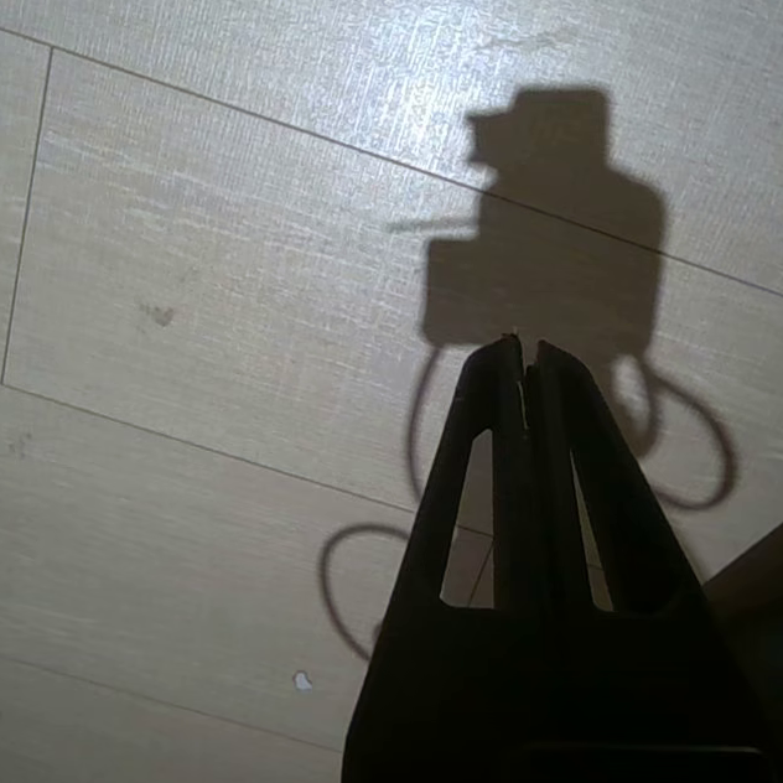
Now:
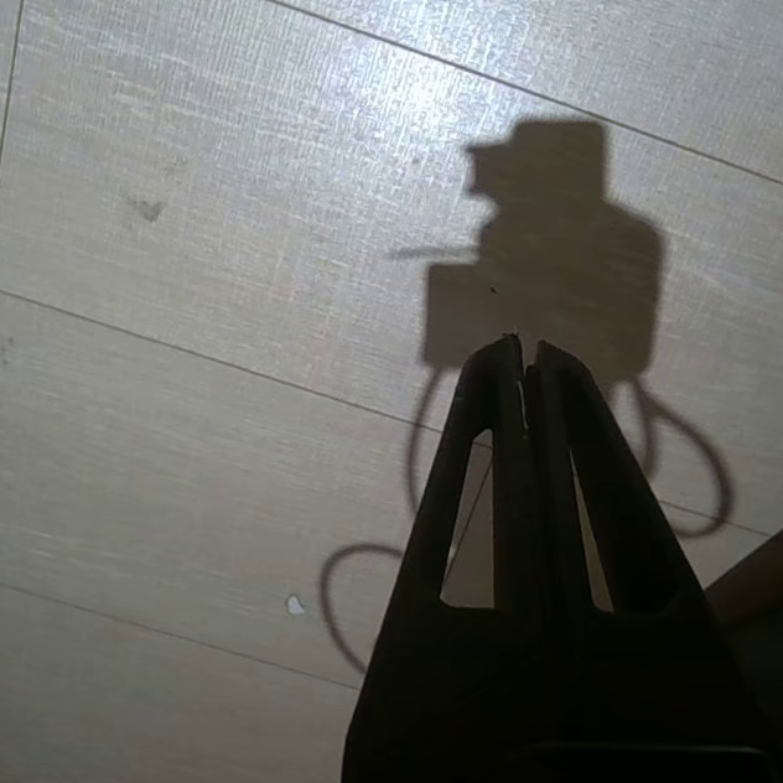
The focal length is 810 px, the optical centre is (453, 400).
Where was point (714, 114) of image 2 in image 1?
[703, 227]
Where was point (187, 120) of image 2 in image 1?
[198, 233]
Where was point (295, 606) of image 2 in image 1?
[302, 682]
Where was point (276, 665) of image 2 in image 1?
[285, 736]
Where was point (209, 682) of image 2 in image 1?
[220, 751]
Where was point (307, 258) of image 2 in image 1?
[314, 360]
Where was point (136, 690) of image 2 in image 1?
[149, 759]
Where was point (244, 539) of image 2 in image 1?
[253, 619]
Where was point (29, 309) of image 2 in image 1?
[46, 406]
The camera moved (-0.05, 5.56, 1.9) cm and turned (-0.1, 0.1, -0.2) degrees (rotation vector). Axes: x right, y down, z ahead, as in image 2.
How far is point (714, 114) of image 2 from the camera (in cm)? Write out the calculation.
Match in image 1: (703, 227)
Lens distortion: small
Without the rotation = (703, 227) rotated by (0.1, -0.1, 0.2) degrees = (702, 226)
Disparity in y = 226 - 114 = 112 px
Pixels from centre = 226 - 400 = -174 px
Depth = (focal length * move down - pixels from centre * move ahead) / disparity = (810 * 5.56 - (-174) * 1.9) / 112 = (4503.6 - (-330.6)) / 112 = 4834.2 / 112 = 43.2 cm
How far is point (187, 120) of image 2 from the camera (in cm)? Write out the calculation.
Match in image 1: (198, 233)
Lens distortion: small
Without the rotation = (198, 233) rotated by (0.1, -0.1, 0.2) degrees = (197, 231)
Disparity in y = 231 - 120 = 111 px
Pixels from centre = 231 - 400 = -169 px
Depth = (focal length * move down - pixels from centre * move ahead) / disparity = (810 * 5.56 - (-169) * 1.9) / 111 = (4503.6 - (-321.1)) / 111 = 4824.7 / 111 = 43.5 cm
